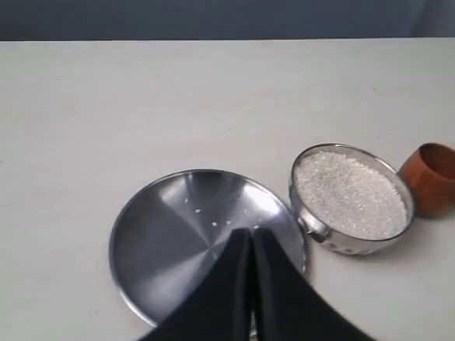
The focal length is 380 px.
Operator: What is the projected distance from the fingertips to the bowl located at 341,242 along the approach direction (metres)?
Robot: It's 0.234 metres.
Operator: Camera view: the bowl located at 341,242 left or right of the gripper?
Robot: From what I can see, right.
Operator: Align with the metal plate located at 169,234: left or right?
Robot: I'm going with left.
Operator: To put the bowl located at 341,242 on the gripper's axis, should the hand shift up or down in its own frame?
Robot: To aim directly at the bowl located at 341,242, the end effector must shift, in its own frame, down.
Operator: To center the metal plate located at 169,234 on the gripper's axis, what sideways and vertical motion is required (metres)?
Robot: The gripper should go 0.085 metres to the left and 0.152 metres down.
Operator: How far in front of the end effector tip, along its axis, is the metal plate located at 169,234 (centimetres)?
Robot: 25.5 centimetres.
